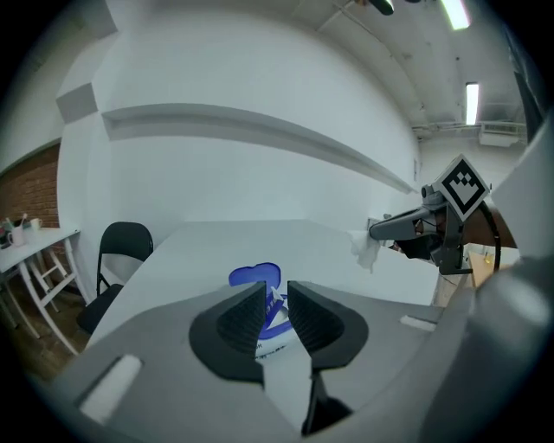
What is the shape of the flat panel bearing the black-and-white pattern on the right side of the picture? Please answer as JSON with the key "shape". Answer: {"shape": "square"}
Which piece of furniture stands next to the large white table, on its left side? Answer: A black chair stands next to the large white table.
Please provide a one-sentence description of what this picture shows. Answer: A wide-angle view past dark gripper fingers shows a white tabletop with a blue-lidded package on it, a second gripper at the right, and furniture standing in a white-walled room.
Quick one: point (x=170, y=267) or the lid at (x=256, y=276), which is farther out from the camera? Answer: Point (x=170, y=267), it's more distant.
